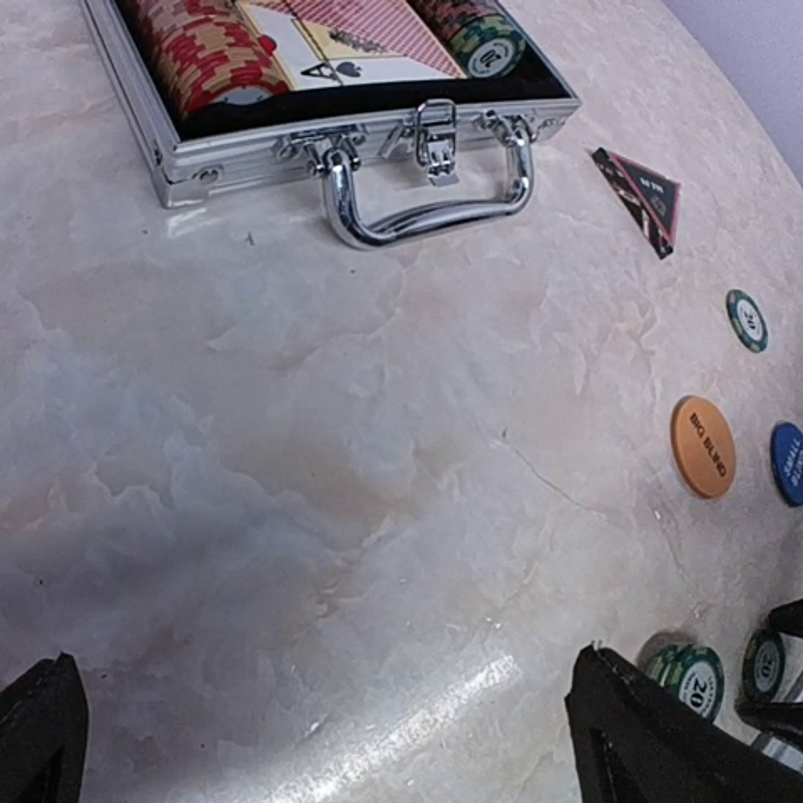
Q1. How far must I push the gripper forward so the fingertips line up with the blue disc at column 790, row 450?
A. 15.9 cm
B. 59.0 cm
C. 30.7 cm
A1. A. 15.9 cm

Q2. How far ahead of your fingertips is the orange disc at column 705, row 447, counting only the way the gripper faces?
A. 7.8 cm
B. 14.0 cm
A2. B. 14.0 cm

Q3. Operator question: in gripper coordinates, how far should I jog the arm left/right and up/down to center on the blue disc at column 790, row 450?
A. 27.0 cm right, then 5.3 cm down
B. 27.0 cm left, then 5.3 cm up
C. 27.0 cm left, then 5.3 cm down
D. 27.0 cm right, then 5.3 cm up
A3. A. 27.0 cm right, then 5.3 cm down

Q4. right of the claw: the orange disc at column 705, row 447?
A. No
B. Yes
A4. B. Yes

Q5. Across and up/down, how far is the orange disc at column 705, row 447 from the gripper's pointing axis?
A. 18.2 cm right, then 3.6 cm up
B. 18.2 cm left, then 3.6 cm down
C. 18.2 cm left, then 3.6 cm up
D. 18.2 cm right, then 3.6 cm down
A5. D. 18.2 cm right, then 3.6 cm down

